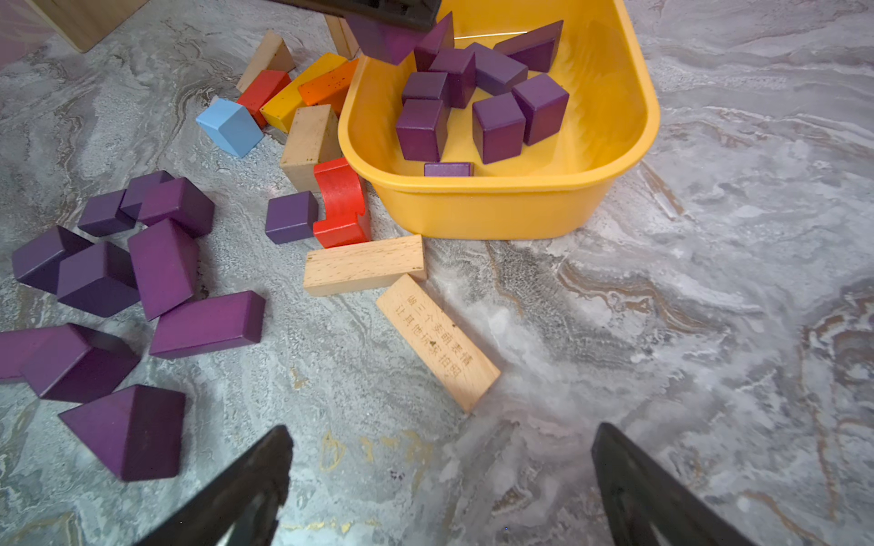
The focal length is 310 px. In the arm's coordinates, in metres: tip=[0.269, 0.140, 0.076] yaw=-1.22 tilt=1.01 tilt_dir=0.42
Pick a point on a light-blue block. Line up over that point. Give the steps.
Light-blue block: pixel (229, 123)
Where the gripper would land: (452, 452)
Gap right in the picture ≈ -0.178 m
Gap up in the picture ≈ 0.216 m
Picture right, in the arm's axes = (cos(yaw), sin(yaw)) = (cos(-1.22), sin(-1.22)) = (0.344, -0.939)
Picture up, in the arm's axes = (-sin(yaw), cos(yaw)) = (0.939, 0.344)
Move = gap right · picture right + gap up · picture up = -0.178 · (0.344, -0.939) + 0.216 · (0.939, 0.344) = (0.142, 0.241) m
New position = tip + move = (0.269, 0.140) + (0.142, 0.241) = (0.411, 0.381) m
Distance to move = √(0.142² + 0.241²) = 0.280 m
Lined up before moving (within 0.02 m)? 0.280 ≥ 0.02, so no
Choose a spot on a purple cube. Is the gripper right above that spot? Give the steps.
Purple cube: pixel (499, 120)
Where the gripper would land: (452, 452)
Gap right in the picture ≈ 0.037 m
Gap up in the picture ≈ 0.179 m
Picture right, in the arm's axes = (cos(yaw), sin(yaw)) = (cos(-1.22), sin(-1.22)) = (0.344, -0.939)
Picture up, in the arm's axes = (-sin(yaw), cos(yaw)) = (0.939, 0.344)
Move = gap right · picture right + gap up · picture up = 0.037 · (0.344, -0.939) + 0.179 · (0.939, 0.344) = (0.181, 0.027) m
New position = tip + move = (0.269, 0.140) + (0.181, 0.027) = (0.450, 0.167) m
Distance to move = √(0.181² + 0.027²) = 0.183 m
Lined up (within 0.02 m)? 0.183 ≥ 0.02, so no
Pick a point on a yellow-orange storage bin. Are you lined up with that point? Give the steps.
Yellow-orange storage bin: pixel (532, 196)
Where the gripper would land: (452, 452)
Gap right in the picture ≈ 0.044 m
Gap up in the picture ≈ 0.099 m
Picture right, in the arm's axes = (cos(yaw), sin(yaw)) = (cos(-1.22), sin(-1.22)) = (0.344, -0.939)
Picture up, in the arm's axes = (-sin(yaw), cos(yaw)) = (0.939, 0.344)
Move = gap right · picture right + gap up · picture up = 0.044 · (0.344, -0.939) + 0.099 · (0.939, 0.344) = (0.108, -0.007) m
New position = tip + move = (0.269, 0.140) + (0.108, -0.007) = (0.377, 0.133) m
Distance to move = √(0.108² + (-0.007)²) = 0.108 m
Lined up (within 0.02 m)? 0.108 ≥ 0.02, so no
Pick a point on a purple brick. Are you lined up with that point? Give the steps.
Purple brick: pixel (214, 325)
Where the gripper would land: (452, 452)
Gap right in the picture ≈ -0.140 m
Gap up in the picture ≈ 0.060 m
Picture right, in the arm's axes = (cos(yaw), sin(yaw)) = (cos(-1.22), sin(-1.22)) = (0.344, -0.939)
Picture up, in the arm's axes = (-sin(yaw), cos(yaw)) = (0.939, 0.344)
Move = gap right · picture right + gap up · picture up = -0.140 · (0.344, -0.939) + 0.060 · (0.939, 0.344) = (0.008, 0.152) m
New position = tip + move = (0.269, 0.140) + (0.008, 0.152) = (0.277, 0.292) m
Distance to move = √(0.008² + 0.152²) = 0.152 m
Lined up (within 0.02 m)? 0.152 ≥ 0.02, so no
